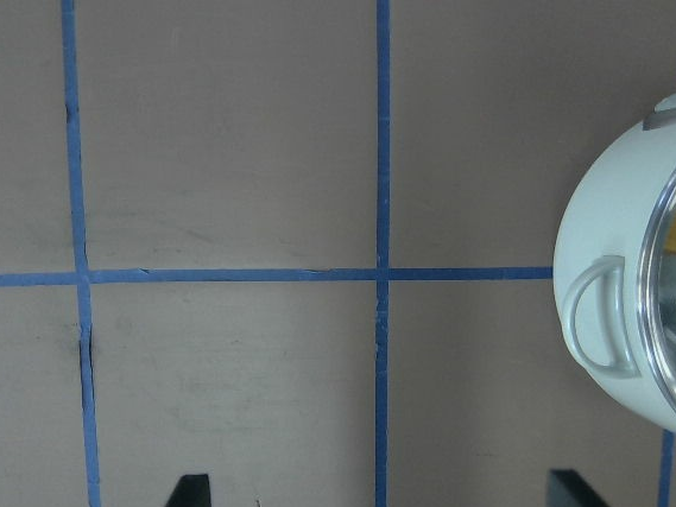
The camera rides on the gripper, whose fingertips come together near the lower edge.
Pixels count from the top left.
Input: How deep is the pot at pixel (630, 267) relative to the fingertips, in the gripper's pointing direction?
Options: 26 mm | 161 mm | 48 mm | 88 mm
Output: 161 mm
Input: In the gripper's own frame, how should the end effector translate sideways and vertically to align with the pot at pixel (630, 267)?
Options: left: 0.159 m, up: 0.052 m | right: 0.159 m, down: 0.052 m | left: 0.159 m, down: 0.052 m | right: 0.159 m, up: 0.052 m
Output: right: 0.159 m, up: 0.052 m
